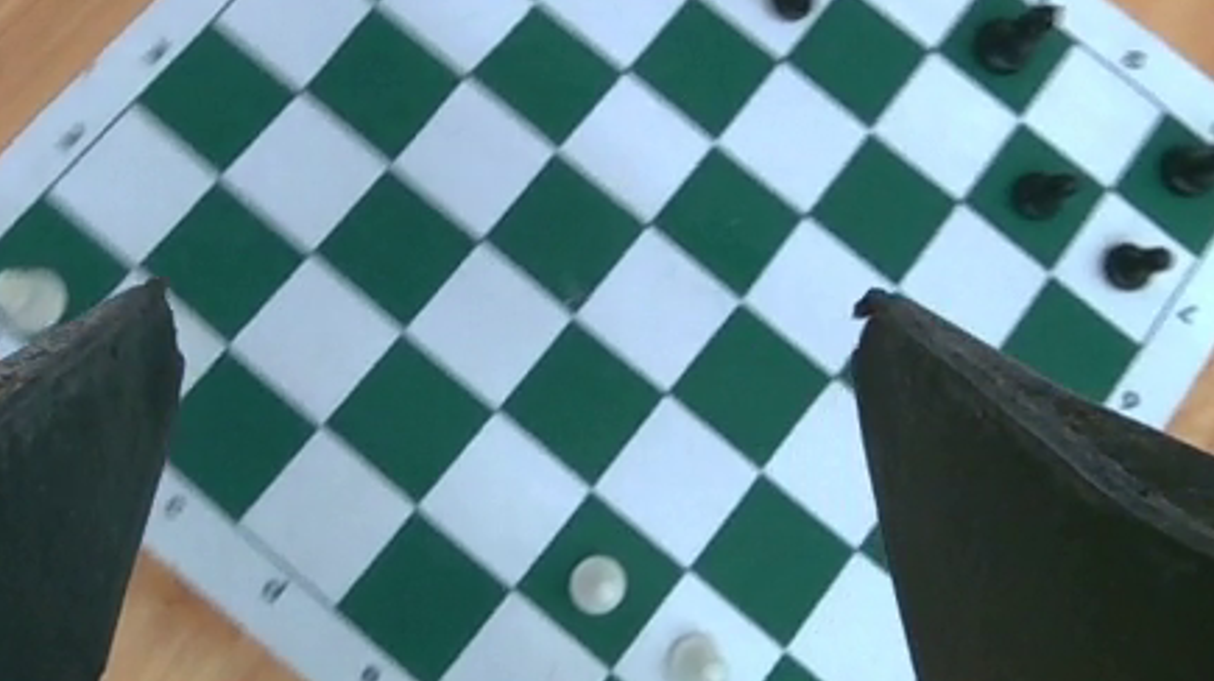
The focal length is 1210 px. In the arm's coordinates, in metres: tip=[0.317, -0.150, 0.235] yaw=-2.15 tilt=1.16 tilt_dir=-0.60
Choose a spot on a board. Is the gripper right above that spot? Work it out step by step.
Board: at (517, 191)
Where the gripper would land: (485, 429)
Error right in the picture ≈ 0.009 m
Error up in the picture ≈ 0.074 m
Picture right, in the arm's axes = (cos(yaw), sin(yaw)) = (cos(-2.15), sin(-2.15)) = (-0.547, -0.837)
Picture up, in the arm's axes = (-sin(yaw), cos(yaw)) = (0.837, -0.547)
Move = error right × picture right + error up × picture up = 0.009 × (-0.547, -0.837) + 0.074 × (0.837, -0.547) = (0.057, -0.048) m
Target = tip + move = (0.317, -0.150) + (0.057, -0.048) = (0.374, -0.198) m
Distance to move = √(0.057² + (-0.048)²) = 0.075 m
Lined up (within 0.02 m)? 0.075 ≥ 0.02, so no
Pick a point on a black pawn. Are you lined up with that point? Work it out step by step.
Black pawn: at (1011, 37)
Where the gripper would land: (485, 429)
Error right in the picture ≈ 0.172 m
Error up in the picture ≈ 0.128 m
Picture right, in the arm's axes = (cos(yaw), sin(yaw)) = (cos(-2.15), sin(-2.15)) = (-0.547, -0.837)
Picture up, in the arm's axes = (-sin(yaw), cos(yaw)) = (0.837, -0.547)
Move = error right × picture right + error up × picture up = 0.172 × (-0.547, -0.837) + 0.128 × (0.837, -0.547) = (0.013, -0.214) m
Target = tip + move = (0.317, -0.150) + (0.013, -0.214) = (0.330, -0.364) m
Distance to move = √(0.013² + (-0.214)²) = 0.214 m
Lined up (within 0.02 m)? 0.214 ≥ 0.02, so no
